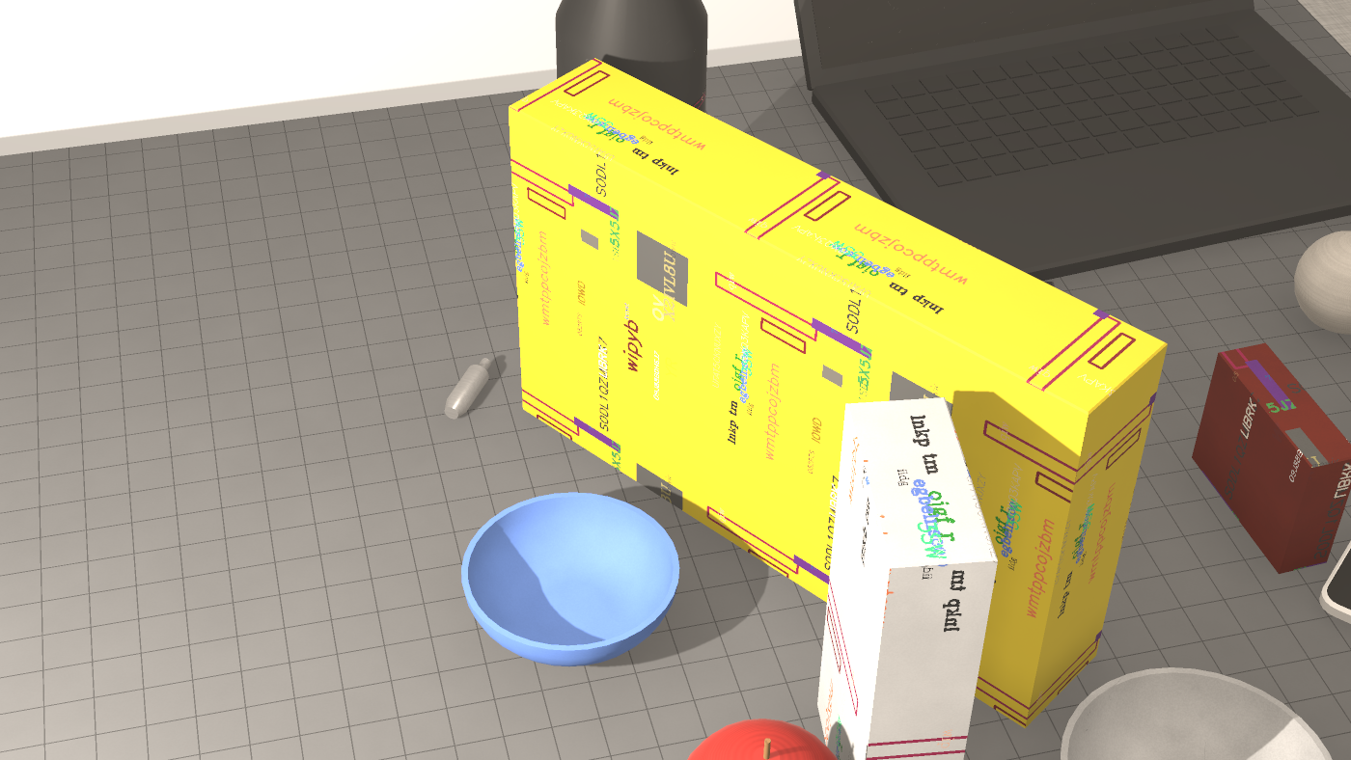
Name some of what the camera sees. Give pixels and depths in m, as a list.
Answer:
- laptop (1080, 122): 1.235 m

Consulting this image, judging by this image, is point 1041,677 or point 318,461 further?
point 318,461

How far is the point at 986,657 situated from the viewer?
2.882 feet

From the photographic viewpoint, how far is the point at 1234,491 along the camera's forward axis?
0.985 meters

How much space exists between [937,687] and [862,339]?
155 mm

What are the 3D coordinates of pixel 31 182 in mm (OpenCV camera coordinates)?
(-387, -118, 1191)

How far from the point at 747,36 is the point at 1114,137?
31.2cm

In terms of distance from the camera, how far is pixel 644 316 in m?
0.928

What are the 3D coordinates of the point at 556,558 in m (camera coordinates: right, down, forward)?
(-0.057, 0.086, 0.951)

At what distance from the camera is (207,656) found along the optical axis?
0.911m

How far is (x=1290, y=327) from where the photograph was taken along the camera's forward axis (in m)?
1.104

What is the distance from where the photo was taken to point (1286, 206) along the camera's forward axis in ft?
3.841

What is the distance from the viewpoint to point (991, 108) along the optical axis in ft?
4.083

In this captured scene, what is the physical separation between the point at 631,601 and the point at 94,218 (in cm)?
44.3

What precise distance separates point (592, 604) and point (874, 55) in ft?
1.608

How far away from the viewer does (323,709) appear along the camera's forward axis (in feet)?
2.915

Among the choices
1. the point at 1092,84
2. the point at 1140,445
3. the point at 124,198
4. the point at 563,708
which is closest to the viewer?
the point at 1140,445

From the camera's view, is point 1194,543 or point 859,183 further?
point 859,183
